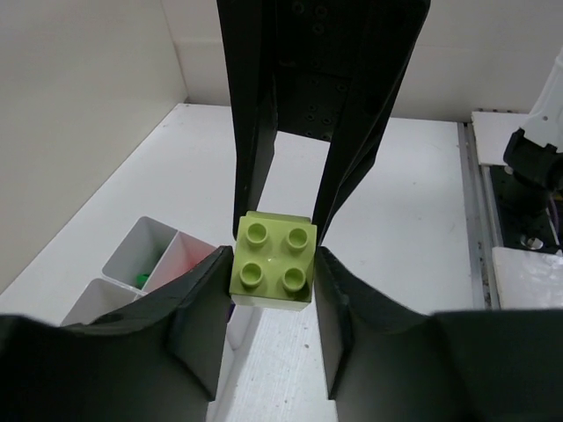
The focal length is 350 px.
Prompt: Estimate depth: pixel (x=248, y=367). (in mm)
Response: 430 mm

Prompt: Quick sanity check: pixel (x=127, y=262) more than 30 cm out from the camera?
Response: yes

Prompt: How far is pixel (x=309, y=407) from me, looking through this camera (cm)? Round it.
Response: 39 cm

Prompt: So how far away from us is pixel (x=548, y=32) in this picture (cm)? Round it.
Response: 64 cm

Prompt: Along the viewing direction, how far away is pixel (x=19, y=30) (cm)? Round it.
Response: 50 cm

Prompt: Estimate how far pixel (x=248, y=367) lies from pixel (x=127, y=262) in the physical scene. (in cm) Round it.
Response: 20 cm

